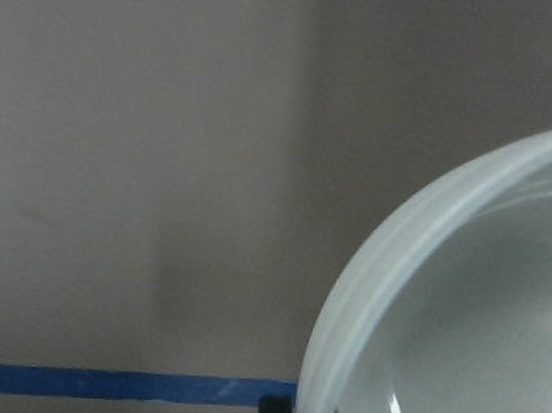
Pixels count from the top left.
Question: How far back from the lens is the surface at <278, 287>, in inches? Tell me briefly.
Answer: The camera is separated from the surface at <278, 287> by 9.8 in.

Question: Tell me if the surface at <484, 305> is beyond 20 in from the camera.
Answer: no

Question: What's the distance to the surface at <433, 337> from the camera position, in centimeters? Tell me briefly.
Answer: The surface at <433, 337> has a depth from the camera of 19.5 cm.

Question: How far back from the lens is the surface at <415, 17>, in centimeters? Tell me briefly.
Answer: The distance from the camera to the surface at <415, 17> is 24.0 cm.

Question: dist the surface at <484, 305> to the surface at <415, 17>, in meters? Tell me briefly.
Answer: The real-world distance between the surface at <484, 305> and the surface at <415, 17> is approximately 0.106 m.

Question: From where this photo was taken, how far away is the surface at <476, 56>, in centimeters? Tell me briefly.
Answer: The surface at <476, 56> lies at roughly 24.8 cm from the camera.

